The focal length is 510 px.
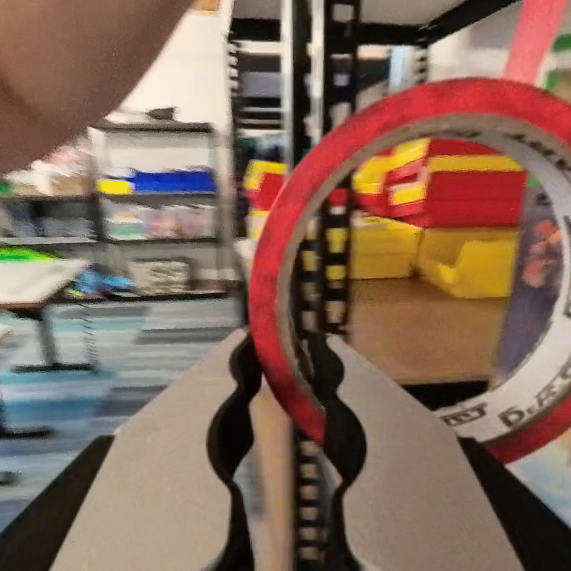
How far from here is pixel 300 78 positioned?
449 mm

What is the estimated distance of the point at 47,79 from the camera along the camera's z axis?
12.90 inches

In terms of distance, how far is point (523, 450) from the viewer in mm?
133

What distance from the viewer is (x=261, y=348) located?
126mm

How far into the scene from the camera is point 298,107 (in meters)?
0.453

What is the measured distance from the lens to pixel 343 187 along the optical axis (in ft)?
1.374

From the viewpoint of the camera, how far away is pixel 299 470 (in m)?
0.506

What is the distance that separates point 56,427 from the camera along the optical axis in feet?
9.520

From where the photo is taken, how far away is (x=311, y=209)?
0.124 meters
